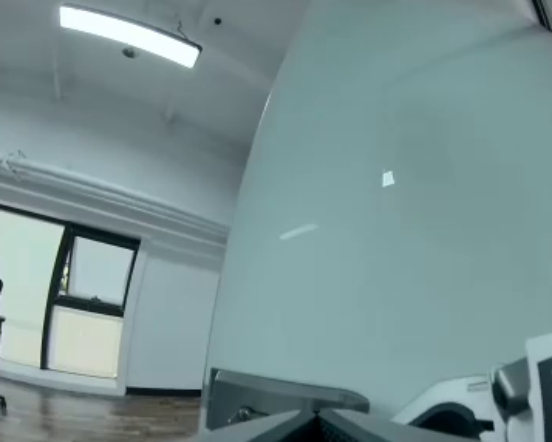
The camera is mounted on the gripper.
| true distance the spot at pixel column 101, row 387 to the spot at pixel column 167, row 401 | 0.74 m. |
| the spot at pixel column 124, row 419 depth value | 1.40 m. |
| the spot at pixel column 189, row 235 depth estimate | 2.71 m. |
